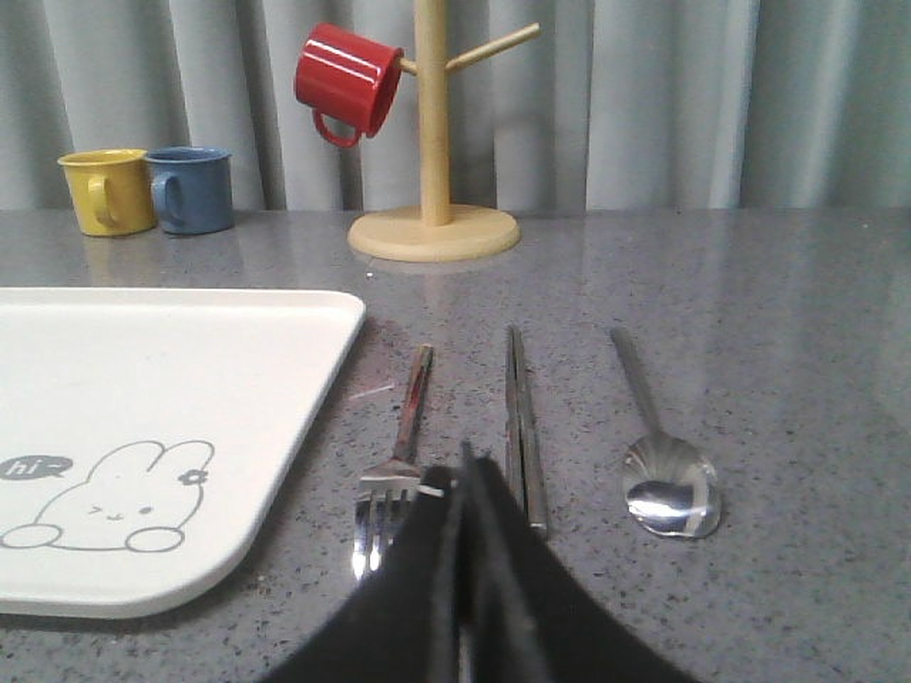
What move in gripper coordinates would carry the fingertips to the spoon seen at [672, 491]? right: 8.2 centimetres, down: 8.5 centimetres, forward: 13.6 centimetres
